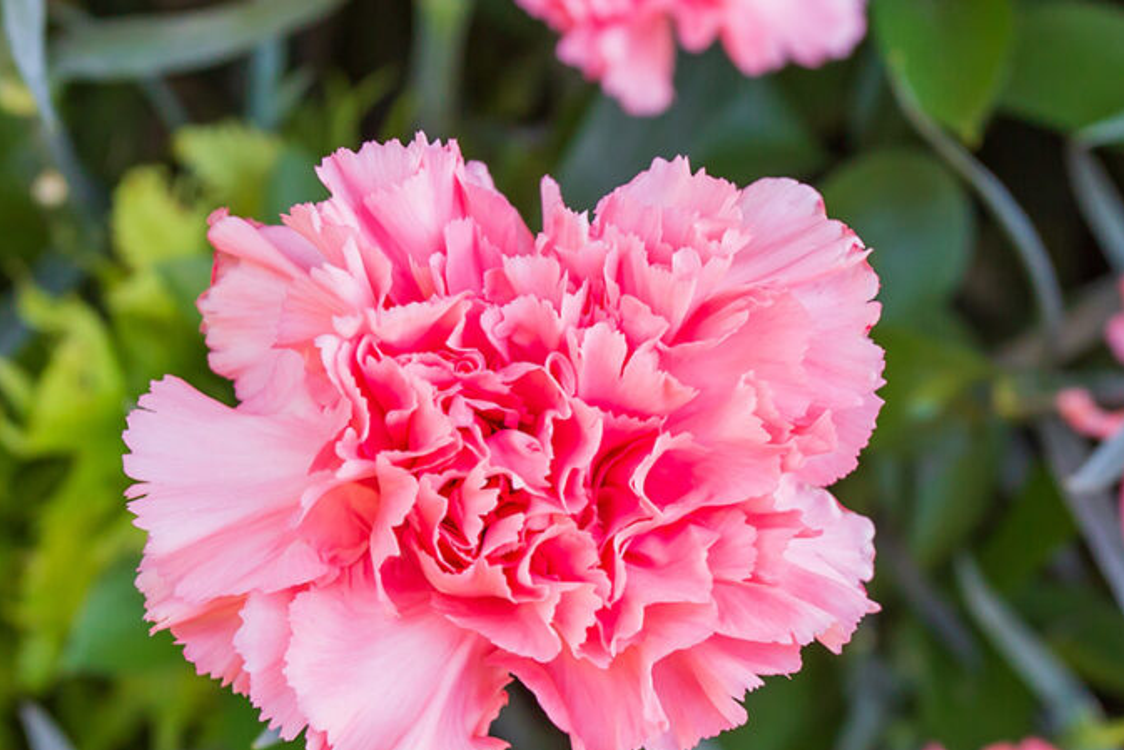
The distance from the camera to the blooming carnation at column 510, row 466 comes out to 13 cm.
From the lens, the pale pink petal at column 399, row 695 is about 13 cm away.
